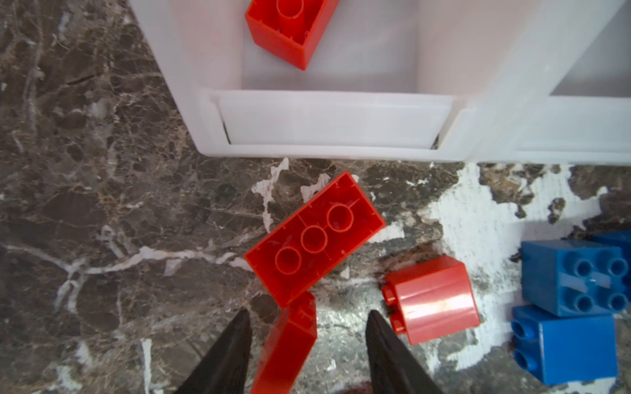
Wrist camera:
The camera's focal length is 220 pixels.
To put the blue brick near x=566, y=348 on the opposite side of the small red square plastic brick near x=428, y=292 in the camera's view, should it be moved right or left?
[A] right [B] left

[B]

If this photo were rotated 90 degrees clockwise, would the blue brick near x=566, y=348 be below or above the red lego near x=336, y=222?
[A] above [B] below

[B]

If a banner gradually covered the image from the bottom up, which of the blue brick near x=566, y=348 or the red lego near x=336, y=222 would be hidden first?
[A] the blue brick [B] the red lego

[A]

